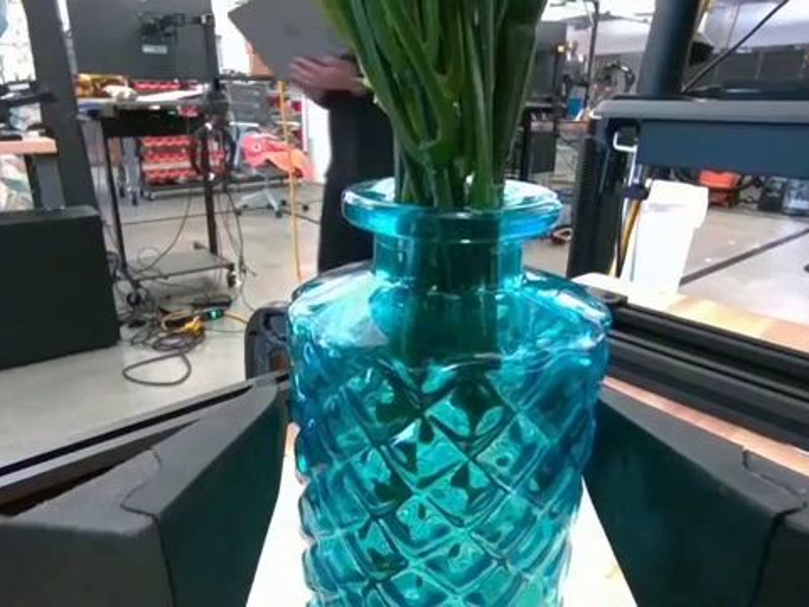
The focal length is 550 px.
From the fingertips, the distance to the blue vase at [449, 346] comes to 3 centimeters.
